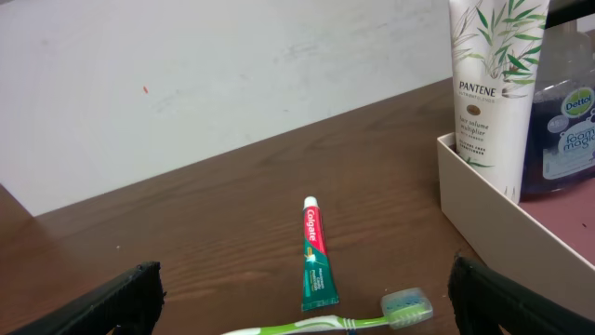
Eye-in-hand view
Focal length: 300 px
Input: Camera view: the dark blue Dettol bottle at (562, 121) left or right of the gripper?
Output: right
